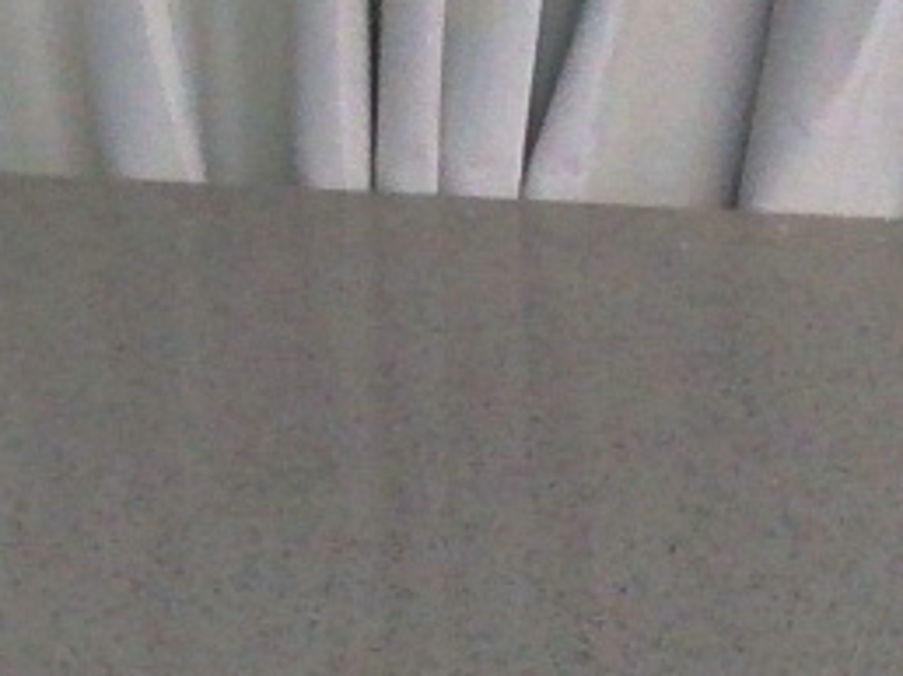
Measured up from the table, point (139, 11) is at 0.091 metres.
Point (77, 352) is 0.000 metres above the table.
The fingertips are 0.228 metres off the table.
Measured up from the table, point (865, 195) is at 0.018 metres.
